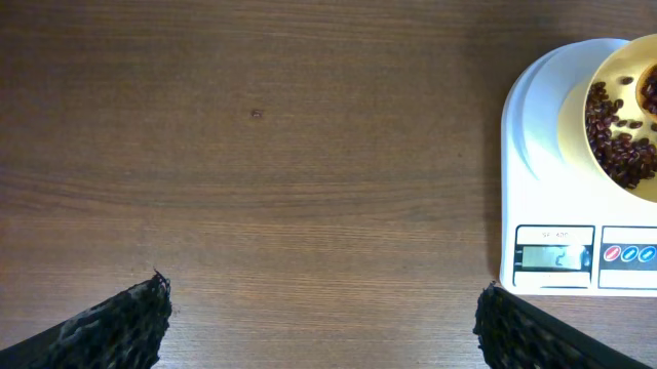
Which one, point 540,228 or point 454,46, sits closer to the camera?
point 540,228

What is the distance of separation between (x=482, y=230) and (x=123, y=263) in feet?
1.105

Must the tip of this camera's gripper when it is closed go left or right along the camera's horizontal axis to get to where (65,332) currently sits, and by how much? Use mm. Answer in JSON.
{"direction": "left", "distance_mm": 49}

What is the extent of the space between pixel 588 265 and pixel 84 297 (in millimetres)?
457

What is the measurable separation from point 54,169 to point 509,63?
448 millimetres

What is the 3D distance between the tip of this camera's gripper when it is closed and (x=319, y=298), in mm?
223

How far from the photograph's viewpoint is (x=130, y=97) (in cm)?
31.9

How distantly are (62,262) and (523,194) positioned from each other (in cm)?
42.5

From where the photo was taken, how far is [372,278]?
30.7 centimetres

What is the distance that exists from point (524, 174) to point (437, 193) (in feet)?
0.241

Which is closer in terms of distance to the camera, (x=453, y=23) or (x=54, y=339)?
(x=54, y=339)

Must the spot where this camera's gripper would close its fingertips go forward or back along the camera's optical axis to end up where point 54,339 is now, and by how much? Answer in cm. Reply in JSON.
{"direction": "back", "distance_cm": 3.5}

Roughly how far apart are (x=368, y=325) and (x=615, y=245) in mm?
226

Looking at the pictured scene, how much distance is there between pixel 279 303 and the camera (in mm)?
306

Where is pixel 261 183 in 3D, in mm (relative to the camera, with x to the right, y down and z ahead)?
(-64, -1, 313)

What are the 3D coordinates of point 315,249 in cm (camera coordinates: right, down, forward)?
(-1.3, 6.0, 30.9)

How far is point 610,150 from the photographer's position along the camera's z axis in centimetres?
25.9

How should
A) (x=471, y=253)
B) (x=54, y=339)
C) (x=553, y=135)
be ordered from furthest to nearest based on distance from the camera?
(x=471, y=253), (x=553, y=135), (x=54, y=339)

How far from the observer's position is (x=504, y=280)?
290 millimetres

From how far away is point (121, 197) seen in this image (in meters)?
0.314

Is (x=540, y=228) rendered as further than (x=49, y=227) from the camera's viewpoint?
No

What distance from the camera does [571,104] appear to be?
247mm

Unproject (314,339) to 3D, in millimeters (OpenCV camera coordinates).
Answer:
(-14, 142, 304)

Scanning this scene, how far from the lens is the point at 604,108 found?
260mm

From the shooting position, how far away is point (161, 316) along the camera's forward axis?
93mm

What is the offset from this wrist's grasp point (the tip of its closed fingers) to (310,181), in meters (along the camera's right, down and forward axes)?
(-0.017, -0.037, 0.217)

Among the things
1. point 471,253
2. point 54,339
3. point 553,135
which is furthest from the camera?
point 471,253
